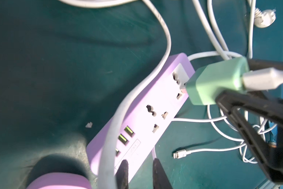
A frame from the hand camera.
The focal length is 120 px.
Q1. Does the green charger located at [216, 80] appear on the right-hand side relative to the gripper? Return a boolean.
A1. true

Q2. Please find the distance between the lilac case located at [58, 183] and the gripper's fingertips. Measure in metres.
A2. 0.078 metres

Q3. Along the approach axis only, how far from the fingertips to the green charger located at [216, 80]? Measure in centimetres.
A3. 3.5 centimetres

